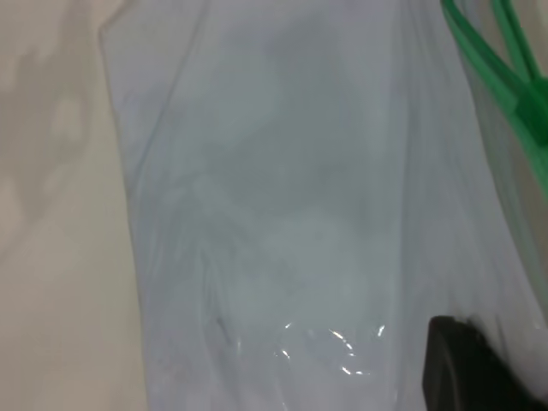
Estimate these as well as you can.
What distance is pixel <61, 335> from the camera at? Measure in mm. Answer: 307
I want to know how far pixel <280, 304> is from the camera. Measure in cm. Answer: 20.8
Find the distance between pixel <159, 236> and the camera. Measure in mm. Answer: 262
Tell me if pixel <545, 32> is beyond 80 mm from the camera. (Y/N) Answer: Y.
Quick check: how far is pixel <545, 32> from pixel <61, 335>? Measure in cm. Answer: 28.3
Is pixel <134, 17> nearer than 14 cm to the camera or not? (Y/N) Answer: N.
